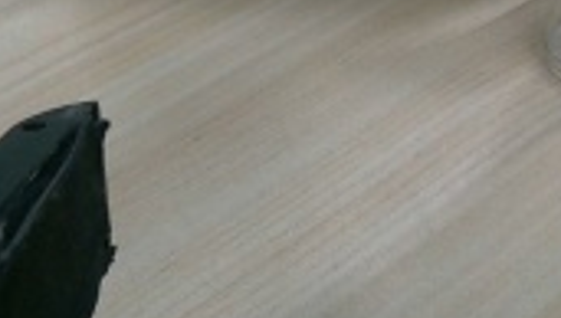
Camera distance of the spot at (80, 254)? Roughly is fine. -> Close to 9 centimetres.
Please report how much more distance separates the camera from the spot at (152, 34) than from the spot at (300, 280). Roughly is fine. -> Just about 4 centimetres.
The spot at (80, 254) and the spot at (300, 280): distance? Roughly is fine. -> Just about 7 centimetres.
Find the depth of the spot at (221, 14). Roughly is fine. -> Looks like 19 centimetres.
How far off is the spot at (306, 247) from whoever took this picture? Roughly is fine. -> Roughly 15 centimetres from the viewpoint.
